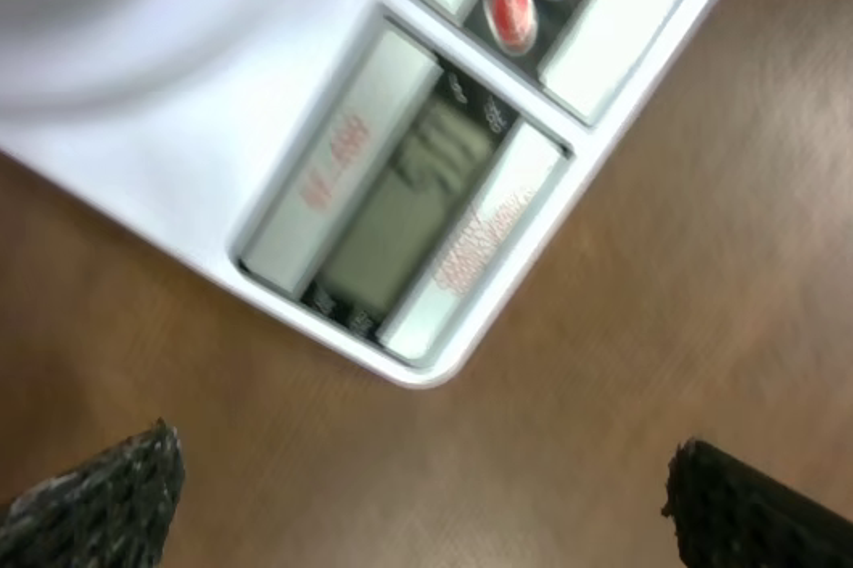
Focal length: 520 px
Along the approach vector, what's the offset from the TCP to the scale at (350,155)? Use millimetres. 50
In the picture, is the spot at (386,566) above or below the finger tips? below
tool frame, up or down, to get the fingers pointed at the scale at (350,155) up
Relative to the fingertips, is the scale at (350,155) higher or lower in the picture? higher
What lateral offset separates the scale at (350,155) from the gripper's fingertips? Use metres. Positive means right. -0.019
